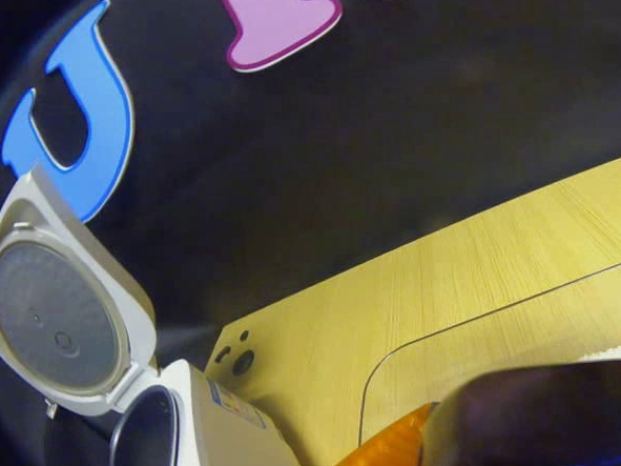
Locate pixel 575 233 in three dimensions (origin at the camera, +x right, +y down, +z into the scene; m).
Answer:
(0.295, -0.006, 0.298)

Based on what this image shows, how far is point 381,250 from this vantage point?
488 millimetres

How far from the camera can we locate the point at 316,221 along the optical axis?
44.5cm

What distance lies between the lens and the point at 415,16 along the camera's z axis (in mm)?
254

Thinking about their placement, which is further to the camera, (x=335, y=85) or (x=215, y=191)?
(x=215, y=191)

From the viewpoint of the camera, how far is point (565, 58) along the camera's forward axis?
256mm

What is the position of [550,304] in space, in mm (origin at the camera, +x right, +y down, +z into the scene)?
(220, 76, 251)

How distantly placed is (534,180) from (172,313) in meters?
0.65

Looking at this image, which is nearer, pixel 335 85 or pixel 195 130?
pixel 335 85

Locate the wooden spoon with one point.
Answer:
(565, 439)

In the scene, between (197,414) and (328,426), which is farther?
(328,426)

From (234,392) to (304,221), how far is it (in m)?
0.32

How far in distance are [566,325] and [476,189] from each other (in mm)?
242

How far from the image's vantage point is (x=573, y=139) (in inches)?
12.82

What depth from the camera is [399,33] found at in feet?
0.88

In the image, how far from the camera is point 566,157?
346 millimetres

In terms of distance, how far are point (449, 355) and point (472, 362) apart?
0.03m

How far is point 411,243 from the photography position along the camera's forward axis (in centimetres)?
49.7
